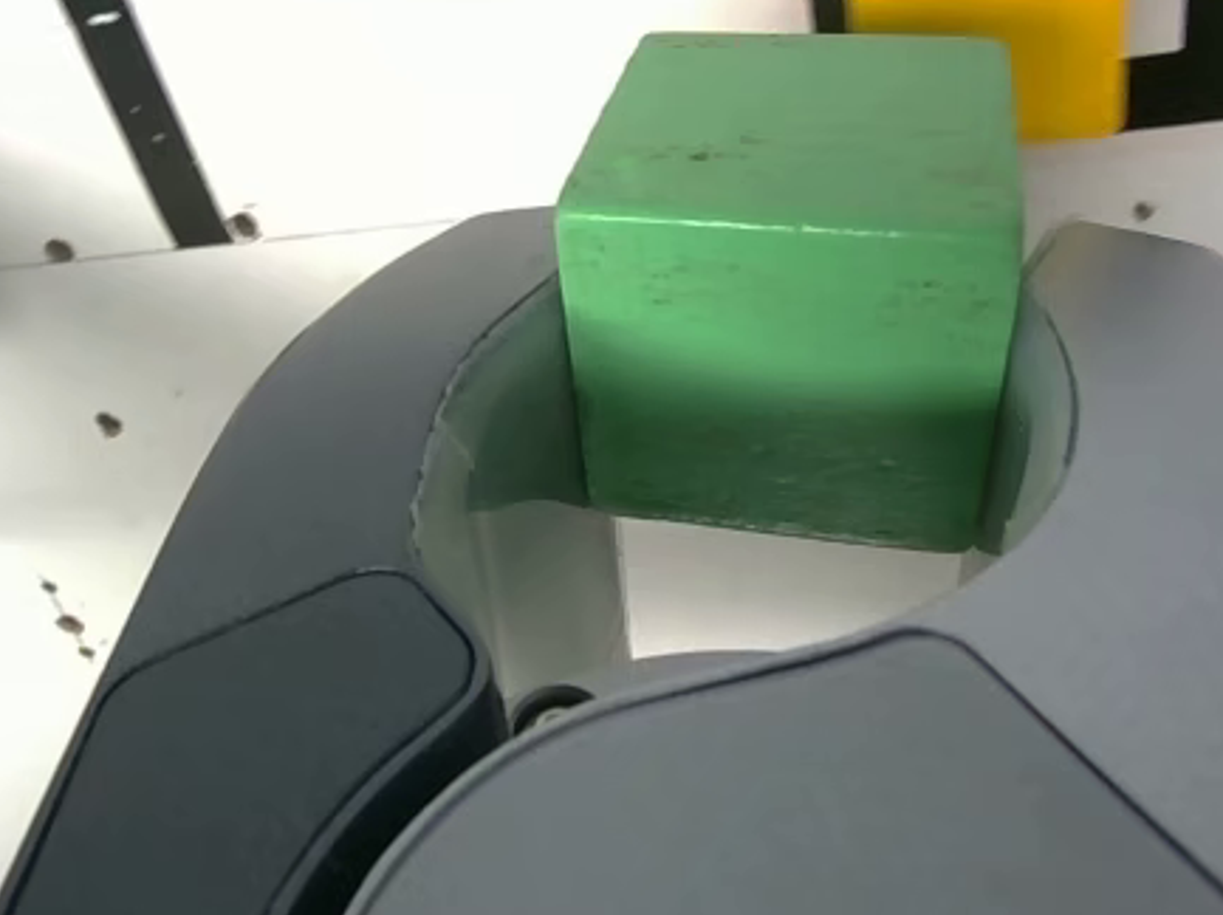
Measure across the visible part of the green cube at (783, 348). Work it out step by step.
Real size ≈ 5.4 cm
Opposite edges: (775, 531), (797, 37)
Size in pixels = √((797 − 775)² + (531 − 37)²) = 494 px
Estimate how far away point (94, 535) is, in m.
0.402
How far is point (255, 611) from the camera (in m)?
0.075
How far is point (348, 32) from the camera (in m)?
0.276
